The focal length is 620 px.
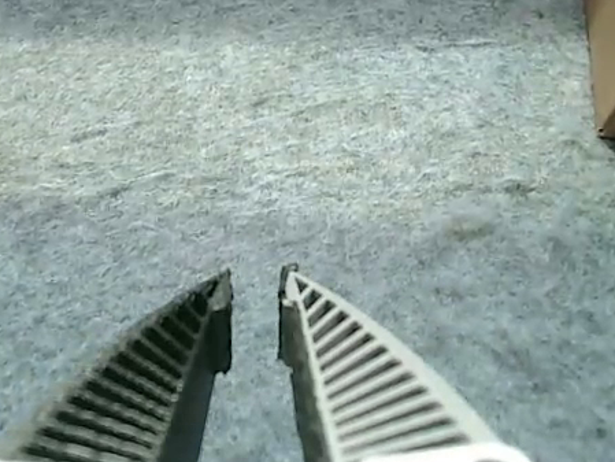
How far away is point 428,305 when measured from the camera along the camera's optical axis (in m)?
0.184

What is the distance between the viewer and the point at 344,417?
91 mm

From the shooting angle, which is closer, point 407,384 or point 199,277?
point 407,384

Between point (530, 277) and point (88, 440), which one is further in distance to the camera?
point (530, 277)

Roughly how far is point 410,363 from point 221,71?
15.6 centimetres

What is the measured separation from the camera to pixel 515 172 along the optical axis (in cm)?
20.5

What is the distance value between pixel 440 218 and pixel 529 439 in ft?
0.218

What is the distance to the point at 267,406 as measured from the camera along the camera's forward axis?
0.171m

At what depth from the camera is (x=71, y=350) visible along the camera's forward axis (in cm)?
17.7

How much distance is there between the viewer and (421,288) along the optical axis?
0.612ft

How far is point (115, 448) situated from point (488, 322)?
127mm

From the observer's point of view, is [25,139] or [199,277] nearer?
[199,277]

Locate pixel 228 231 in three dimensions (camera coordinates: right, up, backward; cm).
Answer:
(-2.5, 0.0, -19.5)

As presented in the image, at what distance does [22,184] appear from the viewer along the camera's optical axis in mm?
203

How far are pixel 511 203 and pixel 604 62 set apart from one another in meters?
0.061

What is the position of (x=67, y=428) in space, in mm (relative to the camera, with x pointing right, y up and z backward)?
(-32, -26, -83)

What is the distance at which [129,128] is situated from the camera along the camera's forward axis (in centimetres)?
21.3

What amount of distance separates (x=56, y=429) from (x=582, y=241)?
16.3 cm

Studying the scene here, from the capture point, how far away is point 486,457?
8.1 cm

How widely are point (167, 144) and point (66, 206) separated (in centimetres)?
3.9

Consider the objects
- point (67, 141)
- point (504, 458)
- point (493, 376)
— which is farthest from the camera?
point (67, 141)

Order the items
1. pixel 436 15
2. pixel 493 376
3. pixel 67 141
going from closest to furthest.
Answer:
pixel 493 376 → pixel 67 141 → pixel 436 15

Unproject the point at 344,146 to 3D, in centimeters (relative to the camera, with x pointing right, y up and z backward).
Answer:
(1.3, 2.9, -21.0)
